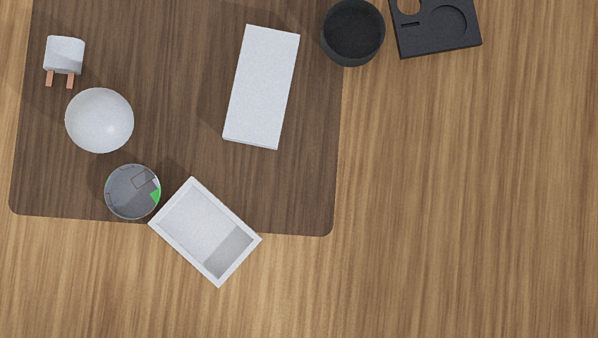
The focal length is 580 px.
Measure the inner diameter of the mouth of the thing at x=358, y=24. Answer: ~6.5 centimetres.
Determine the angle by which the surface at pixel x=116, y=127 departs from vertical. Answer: ~40 degrees.
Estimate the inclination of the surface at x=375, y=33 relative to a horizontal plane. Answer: ~0 degrees.
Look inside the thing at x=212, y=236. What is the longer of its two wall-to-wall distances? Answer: ~8.7 centimetres.
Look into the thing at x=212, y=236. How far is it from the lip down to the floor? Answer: ~1.3 centimetres.
